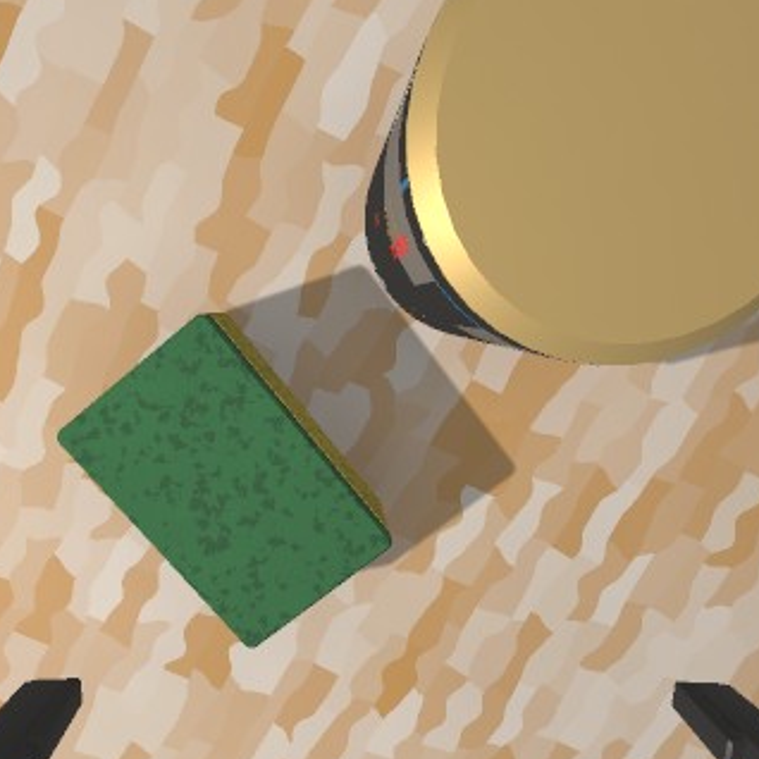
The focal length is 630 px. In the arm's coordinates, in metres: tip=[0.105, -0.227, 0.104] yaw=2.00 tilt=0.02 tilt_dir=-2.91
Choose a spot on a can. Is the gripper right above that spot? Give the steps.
Can: at (614, 163)
Where the gripper would land: (354, 522)
Offset right in the image ≈ 0.035 m
Offset up in the image ≈ 0.085 m
Image right, in the arm's axes = (cos(yaw), sin(yaw)) = (cos(2.00), sin(2.00)) = (-0.416, 0.909)
Image up, in the arm's axes = (-sin(yaw), cos(yaw)) = (-0.909, -0.416)
Move = offset right × image right + offset up × image up = 0.035 × (-0.416, 0.909) + 0.085 × (-0.909, -0.416) = (-0.092, -0.004) m
Target = tip + move = (0.105, -0.227) + (-0.092, -0.004) = (0.013, -0.231) m
Distance to move = √((-0.092)² + (-0.004)²) = 0.092 m
Lined up (within 0.02 m)? 0.092 ≥ 0.02, so no
